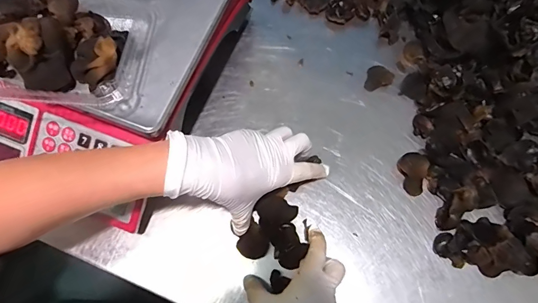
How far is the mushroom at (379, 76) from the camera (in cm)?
48.6
